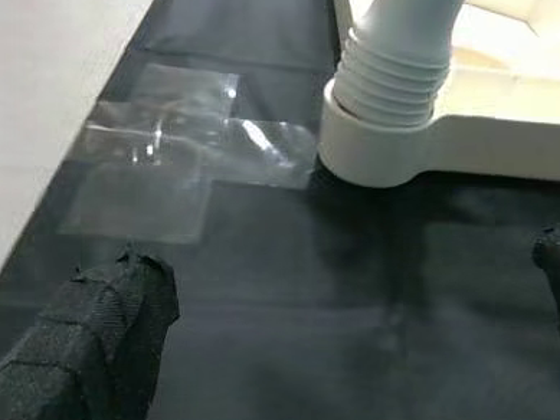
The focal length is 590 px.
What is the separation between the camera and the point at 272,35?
0.403 m

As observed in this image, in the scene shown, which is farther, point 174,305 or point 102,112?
point 102,112

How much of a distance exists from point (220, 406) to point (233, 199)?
0.327 feet

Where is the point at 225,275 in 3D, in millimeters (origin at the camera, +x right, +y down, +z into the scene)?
(-21, 25, 229)

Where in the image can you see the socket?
(372, 156)

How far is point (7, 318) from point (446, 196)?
189 mm

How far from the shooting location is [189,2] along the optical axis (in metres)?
0.437

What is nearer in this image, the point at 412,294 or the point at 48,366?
the point at 48,366

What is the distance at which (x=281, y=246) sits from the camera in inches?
9.54

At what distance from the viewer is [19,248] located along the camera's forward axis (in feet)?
0.763

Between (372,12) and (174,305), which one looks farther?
(372,12)

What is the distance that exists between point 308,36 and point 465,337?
10.23 inches

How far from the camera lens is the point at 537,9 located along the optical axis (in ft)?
1.405

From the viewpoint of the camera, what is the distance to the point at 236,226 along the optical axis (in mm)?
249

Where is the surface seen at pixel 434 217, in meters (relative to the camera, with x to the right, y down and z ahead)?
(0.070, 0.004, 0.262)

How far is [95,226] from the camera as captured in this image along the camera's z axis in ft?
0.801

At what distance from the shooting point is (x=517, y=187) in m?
0.281
